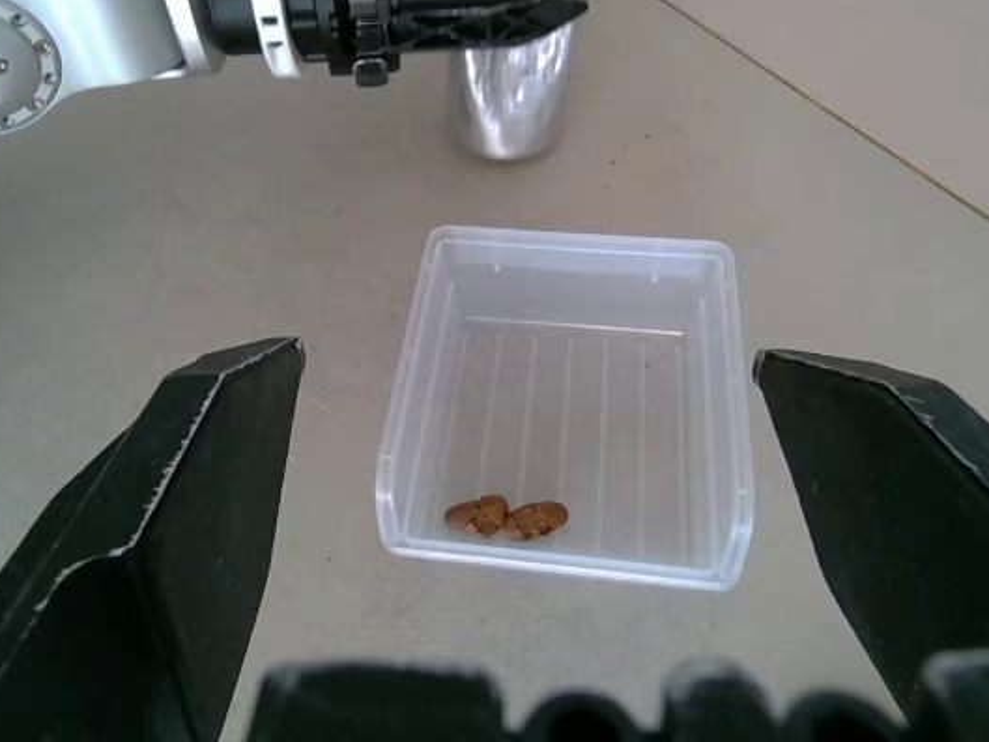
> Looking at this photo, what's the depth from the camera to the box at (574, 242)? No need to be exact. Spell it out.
Twenty-six centimetres
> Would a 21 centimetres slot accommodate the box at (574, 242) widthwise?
Yes
